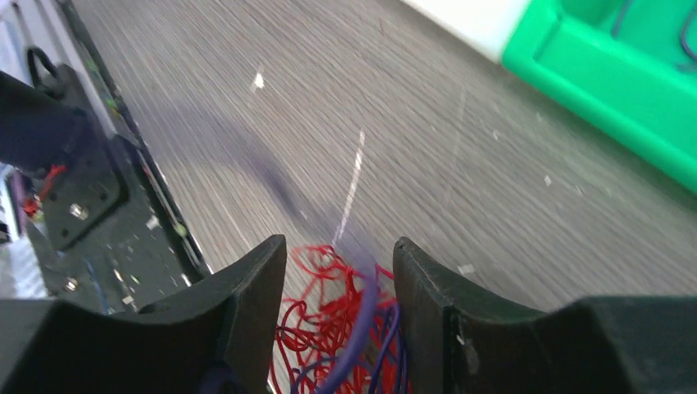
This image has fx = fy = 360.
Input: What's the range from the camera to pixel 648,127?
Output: 13.1 centimeters
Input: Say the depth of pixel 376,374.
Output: 15.7 centimeters
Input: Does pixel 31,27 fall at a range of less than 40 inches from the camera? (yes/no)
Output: Yes
